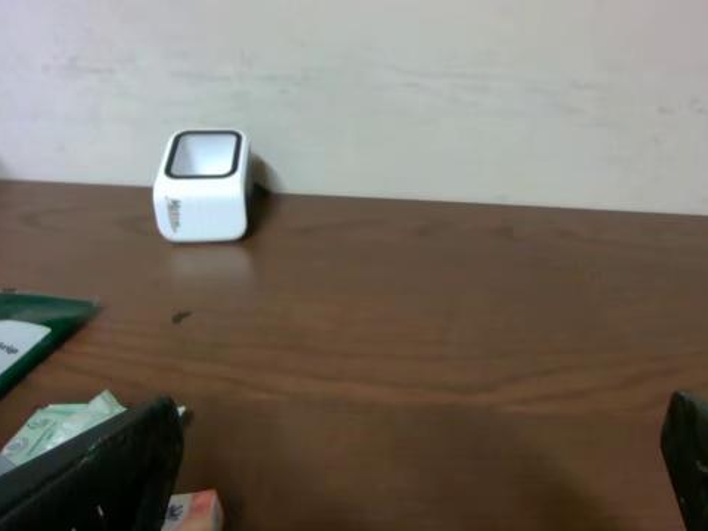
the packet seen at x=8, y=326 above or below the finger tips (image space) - above
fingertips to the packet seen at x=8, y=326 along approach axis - 9 inches
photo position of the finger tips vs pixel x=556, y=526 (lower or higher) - higher
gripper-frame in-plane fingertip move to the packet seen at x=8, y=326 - 12 inches left, 5 inches down
